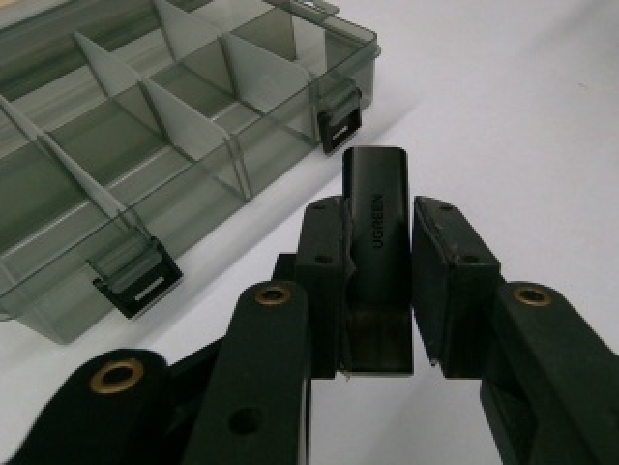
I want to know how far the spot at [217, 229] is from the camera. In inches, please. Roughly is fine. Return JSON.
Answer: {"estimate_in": 8}
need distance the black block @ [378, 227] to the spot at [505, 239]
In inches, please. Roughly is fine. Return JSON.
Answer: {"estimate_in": 4}
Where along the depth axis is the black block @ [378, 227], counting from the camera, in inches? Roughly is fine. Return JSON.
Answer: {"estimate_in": 4}
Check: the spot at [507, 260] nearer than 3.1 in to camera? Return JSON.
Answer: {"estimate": false}
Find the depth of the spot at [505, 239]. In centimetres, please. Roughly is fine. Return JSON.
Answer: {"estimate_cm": 18}
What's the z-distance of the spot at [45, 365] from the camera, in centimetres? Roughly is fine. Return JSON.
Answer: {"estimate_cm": 17}
